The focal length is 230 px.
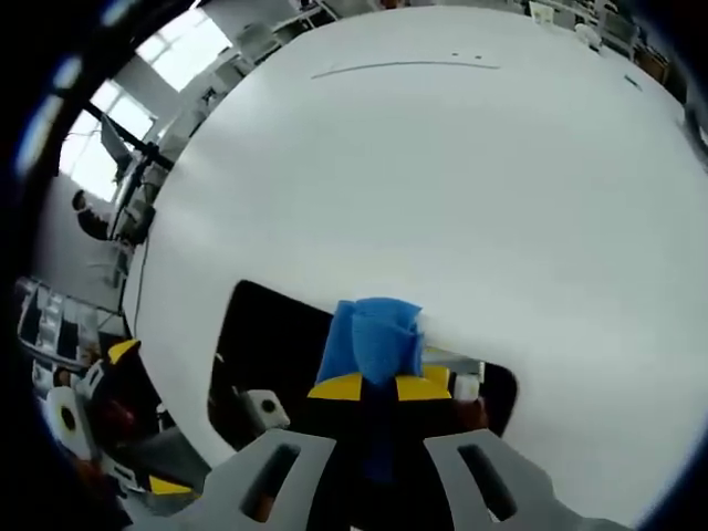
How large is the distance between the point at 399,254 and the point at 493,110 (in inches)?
7.15

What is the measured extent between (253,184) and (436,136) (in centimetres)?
20.3

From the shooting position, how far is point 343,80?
259mm

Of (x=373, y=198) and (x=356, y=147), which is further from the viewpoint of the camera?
(x=356, y=147)

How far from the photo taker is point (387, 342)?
0.348 feet

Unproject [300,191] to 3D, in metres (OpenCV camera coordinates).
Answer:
(-0.063, -0.073, 0.203)

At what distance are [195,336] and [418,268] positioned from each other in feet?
0.806

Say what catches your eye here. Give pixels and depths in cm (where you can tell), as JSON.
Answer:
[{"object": "blue cloth", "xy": [376, 335], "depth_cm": 10.7}, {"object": "table", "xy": [444, 166], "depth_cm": 16.3}, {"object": "mirror", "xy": [260, 332]}]

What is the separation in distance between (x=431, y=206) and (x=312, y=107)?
0.232m

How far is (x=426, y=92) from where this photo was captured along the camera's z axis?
0.198m

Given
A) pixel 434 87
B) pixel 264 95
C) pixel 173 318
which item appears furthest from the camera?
pixel 264 95

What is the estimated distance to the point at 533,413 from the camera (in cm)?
9.6

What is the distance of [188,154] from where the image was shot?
41.3 centimetres

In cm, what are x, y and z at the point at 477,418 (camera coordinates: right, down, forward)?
(6.2, 8.4, 10.2)

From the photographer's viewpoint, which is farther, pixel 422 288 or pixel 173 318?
pixel 173 318

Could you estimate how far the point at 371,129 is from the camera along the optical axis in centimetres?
20.1

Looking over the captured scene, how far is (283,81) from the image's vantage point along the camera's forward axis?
0.340 m

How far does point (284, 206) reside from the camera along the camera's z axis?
20.4 cm
